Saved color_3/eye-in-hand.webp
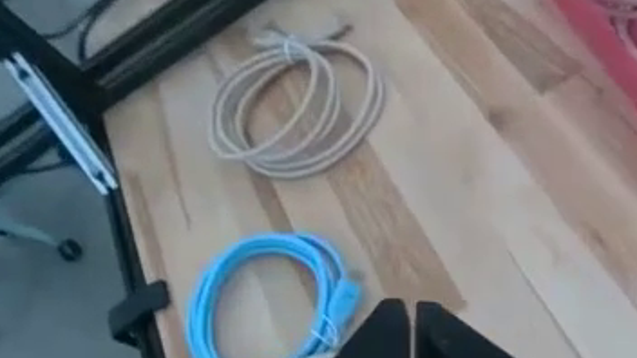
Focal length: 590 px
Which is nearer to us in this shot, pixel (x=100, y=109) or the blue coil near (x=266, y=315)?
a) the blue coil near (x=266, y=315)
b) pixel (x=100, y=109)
a

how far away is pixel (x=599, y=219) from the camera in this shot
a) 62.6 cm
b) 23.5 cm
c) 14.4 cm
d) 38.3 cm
d

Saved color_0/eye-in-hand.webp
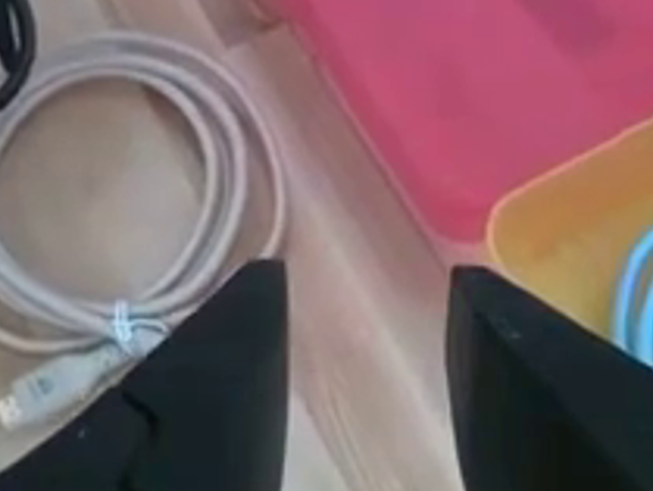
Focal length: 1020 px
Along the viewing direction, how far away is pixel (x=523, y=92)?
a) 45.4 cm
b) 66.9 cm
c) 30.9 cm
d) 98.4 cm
a

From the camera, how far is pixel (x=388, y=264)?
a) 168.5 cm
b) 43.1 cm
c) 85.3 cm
b

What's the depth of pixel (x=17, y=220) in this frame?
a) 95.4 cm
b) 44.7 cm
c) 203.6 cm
b

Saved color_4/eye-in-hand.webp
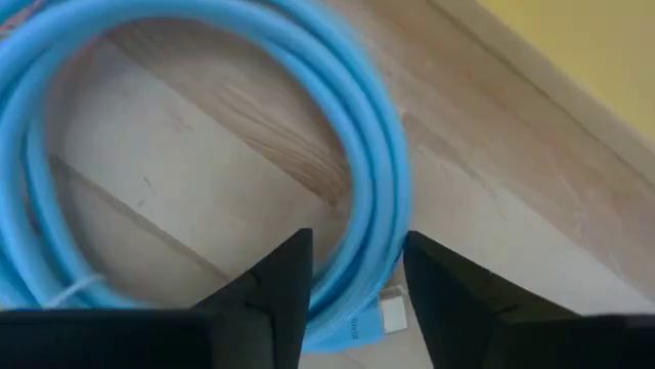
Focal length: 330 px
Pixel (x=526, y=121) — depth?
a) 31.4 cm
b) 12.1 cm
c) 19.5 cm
b

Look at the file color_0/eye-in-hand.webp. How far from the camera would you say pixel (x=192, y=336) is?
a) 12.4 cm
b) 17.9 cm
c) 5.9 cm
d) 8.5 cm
d

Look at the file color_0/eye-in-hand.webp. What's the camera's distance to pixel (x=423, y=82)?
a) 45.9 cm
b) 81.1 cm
a

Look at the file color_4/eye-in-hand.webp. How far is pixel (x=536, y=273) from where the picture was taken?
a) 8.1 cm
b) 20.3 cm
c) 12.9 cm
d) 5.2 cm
c

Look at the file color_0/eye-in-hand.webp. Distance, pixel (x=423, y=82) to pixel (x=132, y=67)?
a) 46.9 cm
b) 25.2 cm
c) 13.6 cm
c

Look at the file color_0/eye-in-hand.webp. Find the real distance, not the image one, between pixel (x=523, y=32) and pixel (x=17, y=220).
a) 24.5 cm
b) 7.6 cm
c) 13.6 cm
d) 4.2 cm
a

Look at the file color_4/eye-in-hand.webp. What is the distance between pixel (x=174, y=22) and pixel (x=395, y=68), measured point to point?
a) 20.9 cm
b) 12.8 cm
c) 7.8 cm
c

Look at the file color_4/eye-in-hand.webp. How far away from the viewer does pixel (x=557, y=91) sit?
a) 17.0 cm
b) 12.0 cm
b

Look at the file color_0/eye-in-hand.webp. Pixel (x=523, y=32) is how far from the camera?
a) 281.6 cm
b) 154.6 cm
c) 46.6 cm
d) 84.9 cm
c

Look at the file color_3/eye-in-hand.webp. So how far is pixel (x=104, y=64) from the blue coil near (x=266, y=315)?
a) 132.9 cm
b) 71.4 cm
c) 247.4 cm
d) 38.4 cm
d

